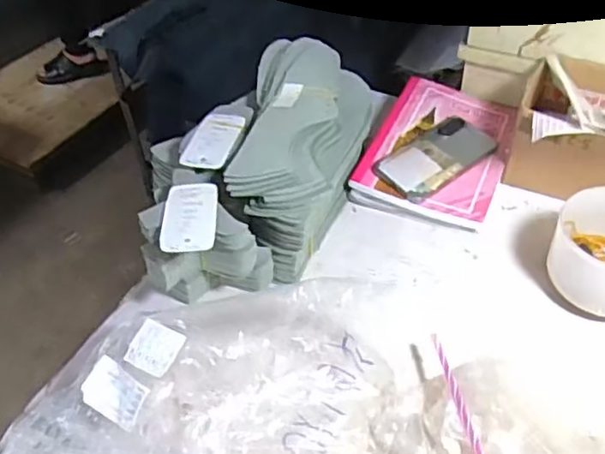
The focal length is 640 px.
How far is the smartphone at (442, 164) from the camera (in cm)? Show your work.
Edge pixels: (391, 186), (481, 129)
Physical size parallel to the image plane ≈ 14.0 cm
Size in the image = √((481 - 391)² + (186 - 129)²) = 107 px
Distance = focal length · physical size / size in the image = 640 · 14.0 / 107 = 83.7 cm
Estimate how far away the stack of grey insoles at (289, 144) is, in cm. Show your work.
Edge pixels: (343, 68), (273, 280)
Physical size parallel to the image plane ≈ 27.3 cm
Size in the image = √((343 - 273)² + (280 - 68)²) = 223 px
Distance = focal length · physical size / size in the image = 640 · 27.3 / 223 = 78.3 cm
